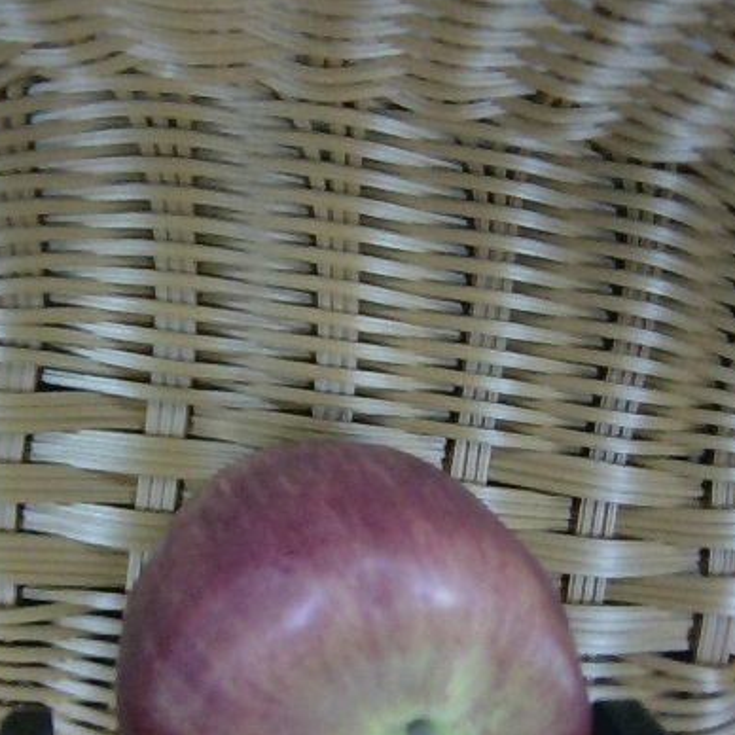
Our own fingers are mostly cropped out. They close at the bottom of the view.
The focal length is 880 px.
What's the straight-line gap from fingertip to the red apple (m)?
0.042
